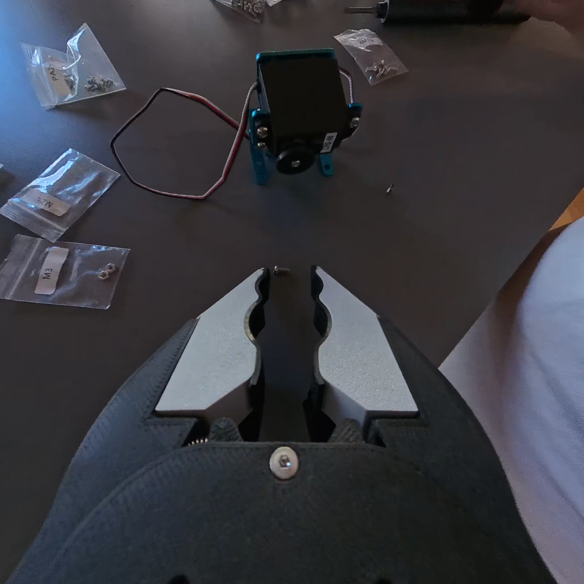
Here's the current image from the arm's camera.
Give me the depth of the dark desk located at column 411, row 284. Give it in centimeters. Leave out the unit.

16.1

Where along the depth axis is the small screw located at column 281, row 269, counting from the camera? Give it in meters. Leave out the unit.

0.156

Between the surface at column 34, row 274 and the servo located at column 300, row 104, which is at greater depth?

surface at column 34, row 274

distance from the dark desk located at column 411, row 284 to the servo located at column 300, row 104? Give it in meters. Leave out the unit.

0.122

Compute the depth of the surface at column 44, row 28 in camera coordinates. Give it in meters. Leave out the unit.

0.202

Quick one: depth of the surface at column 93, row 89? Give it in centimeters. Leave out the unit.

18.5

